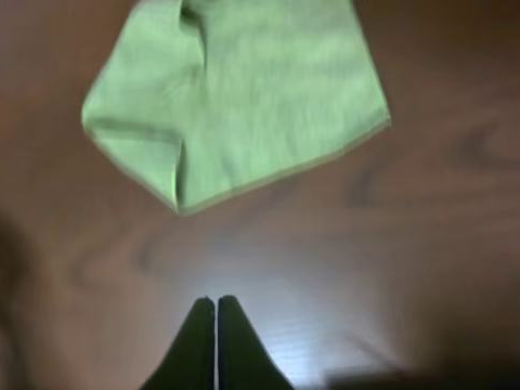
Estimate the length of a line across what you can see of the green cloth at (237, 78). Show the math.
Real span: about 29.1 cm
Endpoints: (90, 135), (361, 32)
Span in the image = sqrt((361 - 90)^2 + (135 - 32)^2) = 290 px
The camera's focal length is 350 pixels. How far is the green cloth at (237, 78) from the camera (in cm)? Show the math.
Depth = focal length * real span / span in the image = 350 * 29.1 / 290 = 35.1 cm
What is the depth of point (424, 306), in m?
0.303
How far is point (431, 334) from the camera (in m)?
0.301
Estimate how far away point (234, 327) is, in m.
0.074
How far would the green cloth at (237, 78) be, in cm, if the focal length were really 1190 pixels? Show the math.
Depth = focal length * real span / span in the image = 1190 * 29.1 / 290 = 119.4 cm
